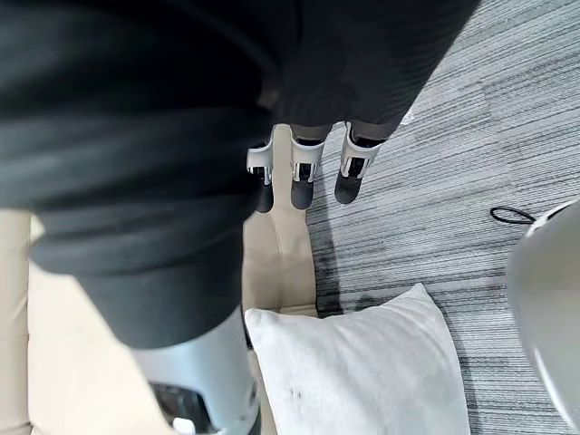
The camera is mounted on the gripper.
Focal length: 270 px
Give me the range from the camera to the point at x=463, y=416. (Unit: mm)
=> roughly 416mm
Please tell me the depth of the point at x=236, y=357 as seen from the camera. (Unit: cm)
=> roughly 7.5cm
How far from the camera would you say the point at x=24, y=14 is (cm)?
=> roughly 3.3cm
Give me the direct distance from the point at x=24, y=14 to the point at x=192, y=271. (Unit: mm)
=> roughly 47mm
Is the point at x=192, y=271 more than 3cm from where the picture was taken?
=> yes
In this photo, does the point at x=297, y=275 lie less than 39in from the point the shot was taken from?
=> yes
